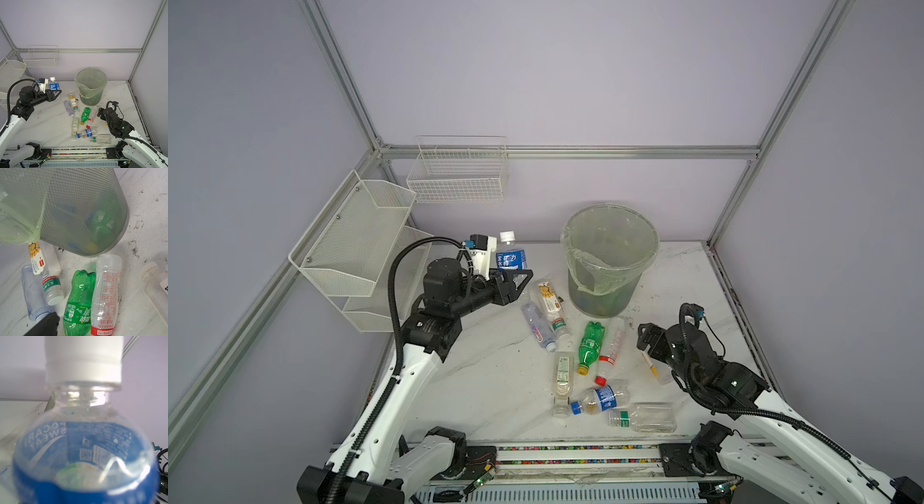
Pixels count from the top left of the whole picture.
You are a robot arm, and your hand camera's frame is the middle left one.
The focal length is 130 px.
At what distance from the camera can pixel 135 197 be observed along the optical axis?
33.4 cm

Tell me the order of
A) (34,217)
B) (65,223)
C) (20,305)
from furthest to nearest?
(20,305), (65,223), (34,217)

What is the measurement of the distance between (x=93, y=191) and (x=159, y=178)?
23.0 centimetres

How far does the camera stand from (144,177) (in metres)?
0.336

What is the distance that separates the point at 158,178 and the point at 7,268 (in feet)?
2.131

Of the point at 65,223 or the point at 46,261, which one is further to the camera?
the point at 46,261

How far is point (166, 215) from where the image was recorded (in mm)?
261

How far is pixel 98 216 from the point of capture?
0.251 m

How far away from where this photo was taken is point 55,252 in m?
0.439

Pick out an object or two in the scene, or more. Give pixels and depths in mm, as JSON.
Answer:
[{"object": "green-banded bottle", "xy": [51, 285], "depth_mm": 357}, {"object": "red-banded bottle", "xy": [106, 296], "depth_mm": 241}, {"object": "green bottle", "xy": [79, 305], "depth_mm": 273}]

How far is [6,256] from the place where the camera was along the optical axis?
0.662 meters

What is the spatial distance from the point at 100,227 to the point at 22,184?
0.154 m

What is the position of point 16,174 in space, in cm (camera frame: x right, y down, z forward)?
(-6.4, -7.2, 14.4)

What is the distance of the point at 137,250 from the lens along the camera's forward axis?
28.2 centimetres

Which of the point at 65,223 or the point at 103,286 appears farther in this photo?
the point at 103,286

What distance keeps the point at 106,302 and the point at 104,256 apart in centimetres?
8.4

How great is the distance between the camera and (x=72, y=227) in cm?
23.7

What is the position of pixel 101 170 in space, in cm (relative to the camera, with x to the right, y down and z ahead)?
(2.9, -12.9, 20.9)
